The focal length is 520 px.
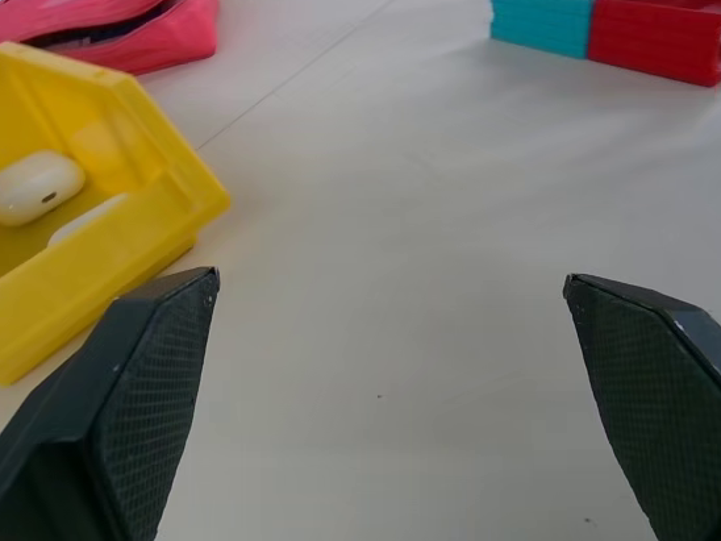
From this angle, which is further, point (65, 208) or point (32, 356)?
point (65, 208)

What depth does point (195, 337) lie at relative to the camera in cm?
8.5

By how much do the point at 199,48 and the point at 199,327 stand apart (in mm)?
453

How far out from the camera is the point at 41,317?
197 mm

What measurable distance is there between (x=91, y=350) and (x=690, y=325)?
8.0 centimetres

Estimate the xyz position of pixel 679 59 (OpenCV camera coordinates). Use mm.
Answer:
(179, -118, 285)

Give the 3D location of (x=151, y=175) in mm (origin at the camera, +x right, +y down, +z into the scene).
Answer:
(-103, -47, 255)

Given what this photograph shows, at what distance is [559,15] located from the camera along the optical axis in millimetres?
333

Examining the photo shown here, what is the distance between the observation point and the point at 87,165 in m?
0.305

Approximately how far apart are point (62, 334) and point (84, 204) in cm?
12.7

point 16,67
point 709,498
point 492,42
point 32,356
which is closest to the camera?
point 709,498

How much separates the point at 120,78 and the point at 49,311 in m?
0.111

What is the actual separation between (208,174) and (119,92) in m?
0.057

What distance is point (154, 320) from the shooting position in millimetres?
70

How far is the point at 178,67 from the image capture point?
499 millimetres

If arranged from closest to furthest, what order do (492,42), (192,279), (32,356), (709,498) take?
(709,498)
(192,279)
(32,356)
(492,42)

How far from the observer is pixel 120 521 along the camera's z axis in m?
0.063

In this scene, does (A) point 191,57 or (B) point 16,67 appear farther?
(A) point 191,57

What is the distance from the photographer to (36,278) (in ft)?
0.656

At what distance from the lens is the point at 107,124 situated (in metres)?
0.258

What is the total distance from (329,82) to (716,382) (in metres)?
0.381

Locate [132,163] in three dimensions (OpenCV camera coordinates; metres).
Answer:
(-0.118, -0.055, 0.265)

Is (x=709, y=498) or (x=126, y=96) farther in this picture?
(x=126, y=96)
